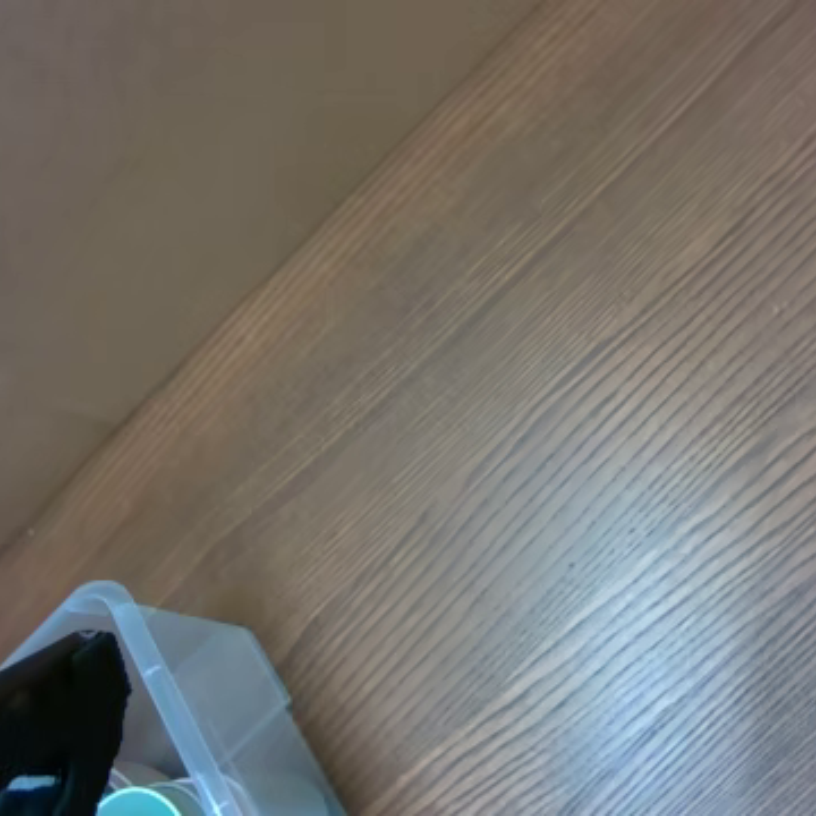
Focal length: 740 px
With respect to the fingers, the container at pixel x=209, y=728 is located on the left.
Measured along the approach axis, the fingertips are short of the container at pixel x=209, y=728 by 209 mm.
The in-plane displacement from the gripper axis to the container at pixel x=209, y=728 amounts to 136 mm left and 246 mm down.
